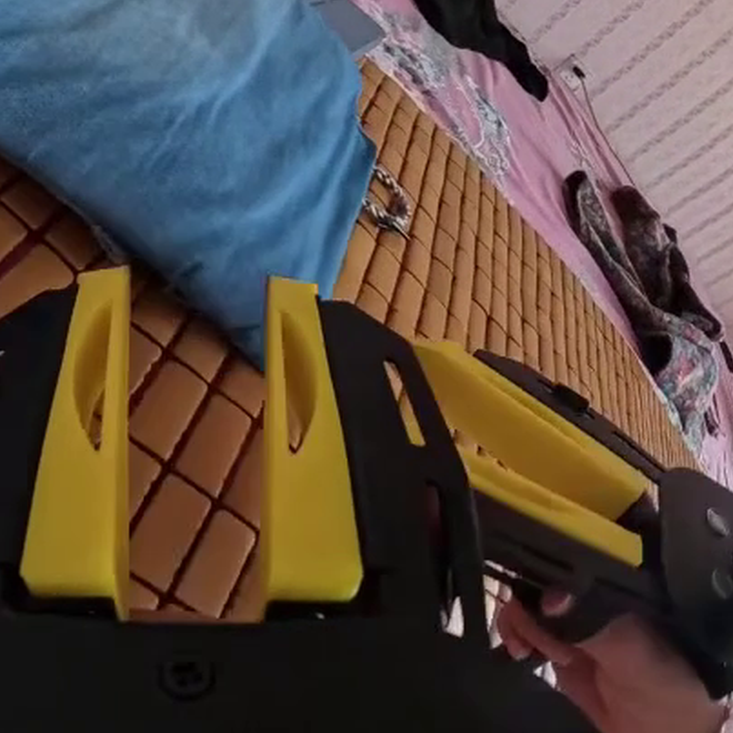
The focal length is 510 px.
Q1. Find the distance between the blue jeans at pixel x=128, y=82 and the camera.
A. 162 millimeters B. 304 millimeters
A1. A

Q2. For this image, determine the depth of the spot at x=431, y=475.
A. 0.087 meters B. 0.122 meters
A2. A

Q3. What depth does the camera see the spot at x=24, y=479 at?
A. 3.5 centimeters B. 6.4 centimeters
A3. B

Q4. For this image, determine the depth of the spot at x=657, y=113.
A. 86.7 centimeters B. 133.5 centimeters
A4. B

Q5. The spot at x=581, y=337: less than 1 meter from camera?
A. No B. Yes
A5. B

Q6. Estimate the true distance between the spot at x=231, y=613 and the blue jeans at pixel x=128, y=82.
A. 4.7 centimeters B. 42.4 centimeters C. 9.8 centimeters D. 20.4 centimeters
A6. D

